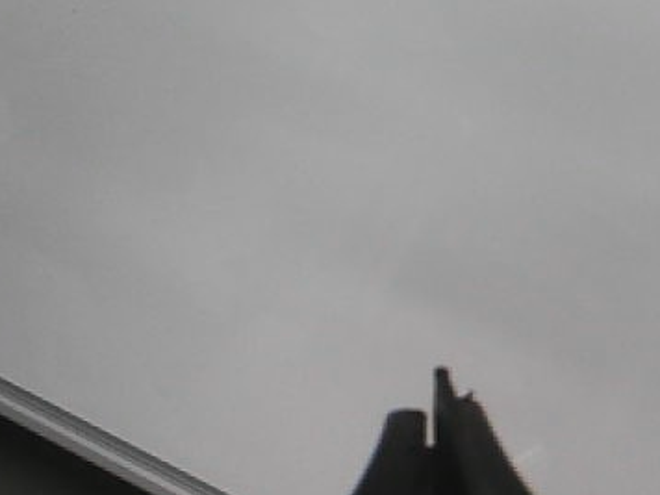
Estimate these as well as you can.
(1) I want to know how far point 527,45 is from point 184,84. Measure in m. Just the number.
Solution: 0.151
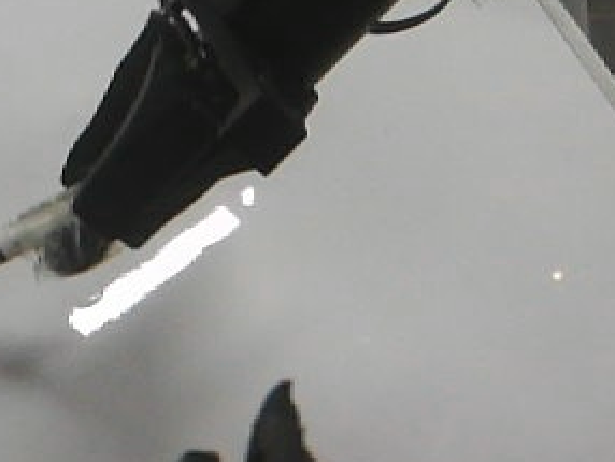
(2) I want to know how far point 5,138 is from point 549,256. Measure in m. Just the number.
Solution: 0.349
